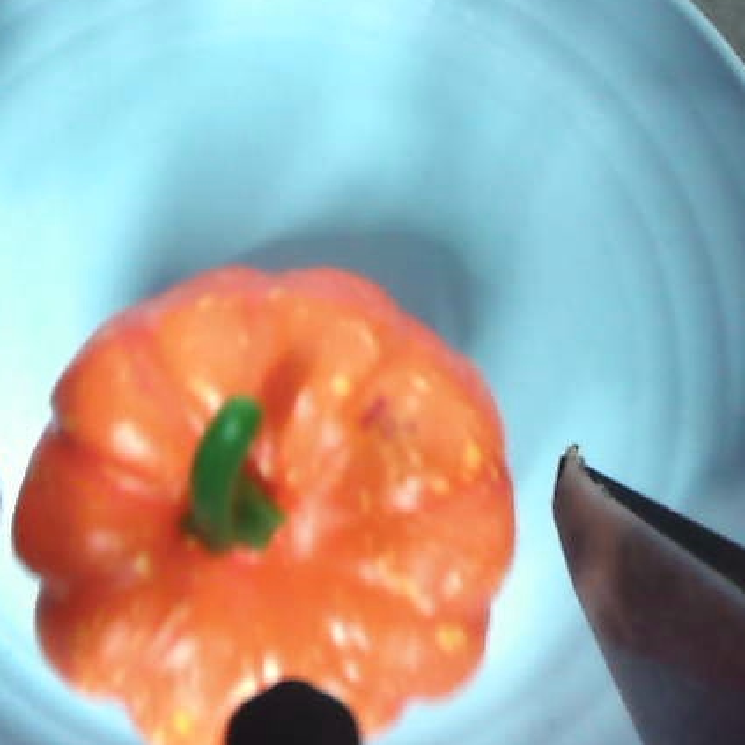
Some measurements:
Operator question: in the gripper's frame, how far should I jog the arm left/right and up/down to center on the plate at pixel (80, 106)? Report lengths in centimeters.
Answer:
Go 4.0 centimeters left and 5.6 centimeters up.
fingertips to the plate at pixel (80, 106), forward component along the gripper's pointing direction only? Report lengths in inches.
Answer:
Approx. 1.9 inches.
